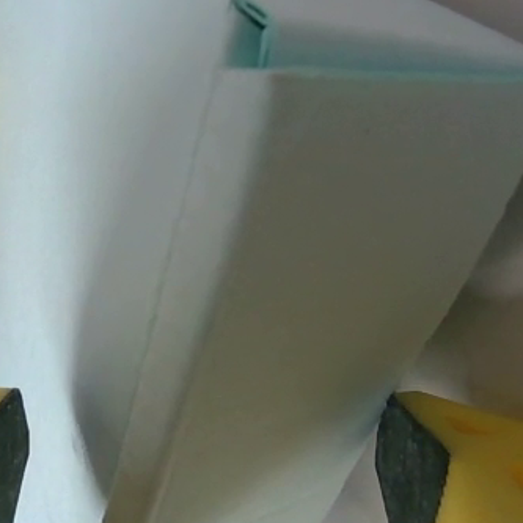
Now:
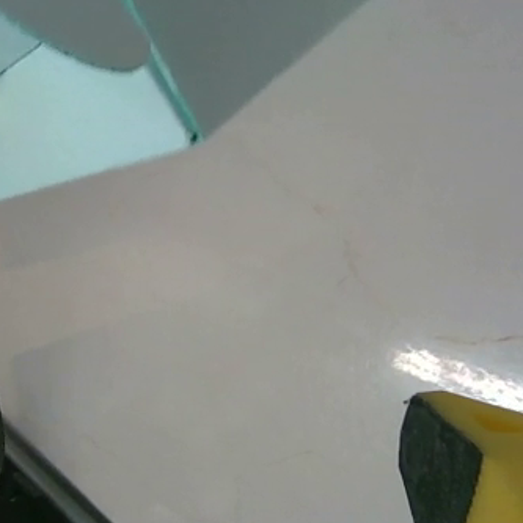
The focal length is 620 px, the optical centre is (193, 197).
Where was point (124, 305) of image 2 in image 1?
out of view
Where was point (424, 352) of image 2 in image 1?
out of view
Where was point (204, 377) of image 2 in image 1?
out of view
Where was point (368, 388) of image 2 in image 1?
out of view
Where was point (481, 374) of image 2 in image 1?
out of view
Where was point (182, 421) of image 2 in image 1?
out of view
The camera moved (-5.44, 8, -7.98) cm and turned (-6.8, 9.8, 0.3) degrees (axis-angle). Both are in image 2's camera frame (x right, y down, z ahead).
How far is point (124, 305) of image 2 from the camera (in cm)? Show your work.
In image 1: out of view, so can't triangulate
Depth ≈ 35.9 cm
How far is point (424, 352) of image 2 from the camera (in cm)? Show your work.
In image 1: out of view, so can't triangulate
Depth ≈ 21.3 cm
